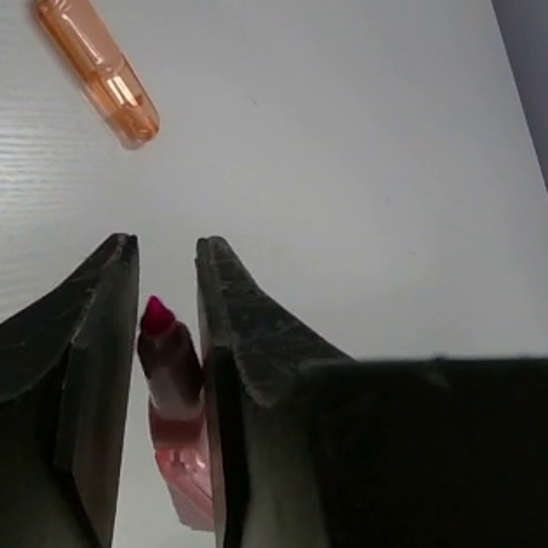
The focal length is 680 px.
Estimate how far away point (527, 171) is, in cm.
67.5
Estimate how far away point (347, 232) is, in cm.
44.1
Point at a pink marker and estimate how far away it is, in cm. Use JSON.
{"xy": [164, 347], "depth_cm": 11.8}
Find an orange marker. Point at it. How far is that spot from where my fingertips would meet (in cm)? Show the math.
Where the fingertips would meet: at (164, 247), depth ~ 14.9 cm
Orange marker: at (72, 23), depth ~ 31.9 cm
Ahead = object depth - fingertip depth = 31.9 - 14.9 = 17.0 cm
Right of the fingertips ~ -5.0 cm
Down from the fingertips ~ -8.7 cm
Total distance = sqrt(ahead**2 + right**2 + down**2) = sqrt(17.0**2 + (-5.0)**2 + (-8.7)**2) = 19.7 cm
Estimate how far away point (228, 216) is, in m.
0.371
